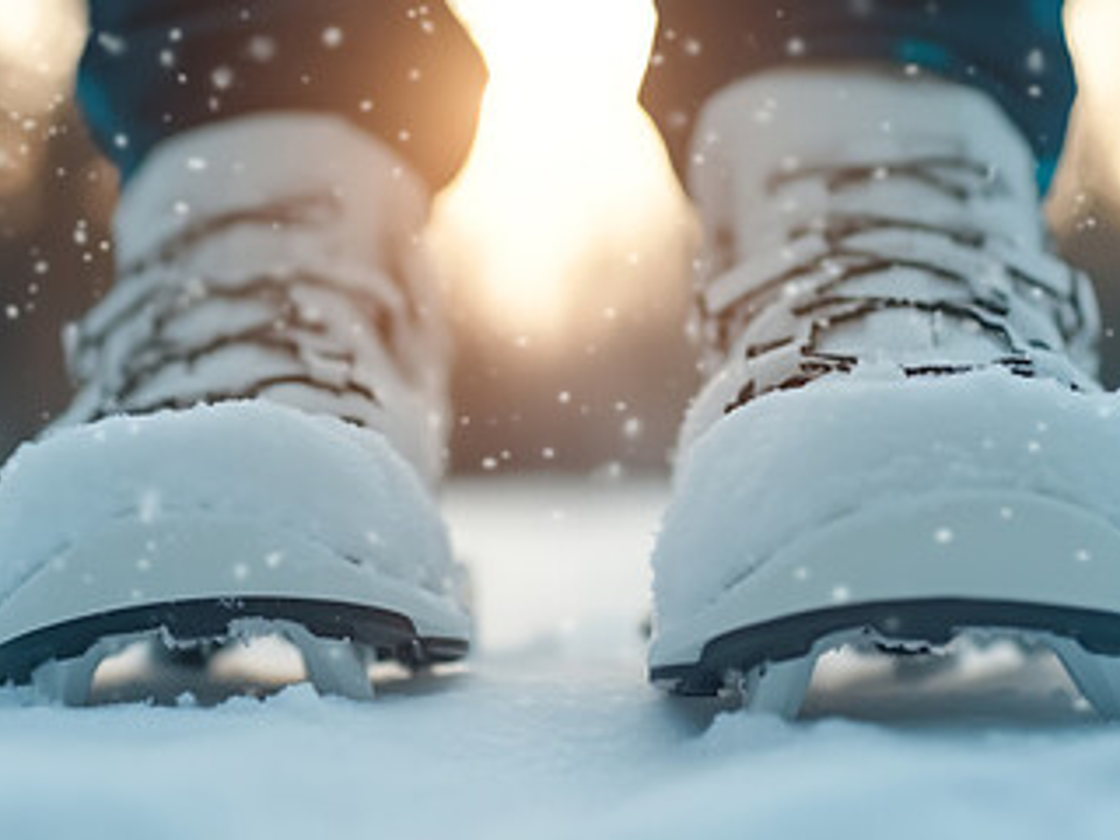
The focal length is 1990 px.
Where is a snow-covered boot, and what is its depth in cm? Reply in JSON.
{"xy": [911, 414], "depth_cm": 39.6}
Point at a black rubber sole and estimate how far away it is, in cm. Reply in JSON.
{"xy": [946, 628], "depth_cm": 37.2}
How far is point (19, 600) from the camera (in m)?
0.442
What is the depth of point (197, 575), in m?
0.424
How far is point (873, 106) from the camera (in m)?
0.542
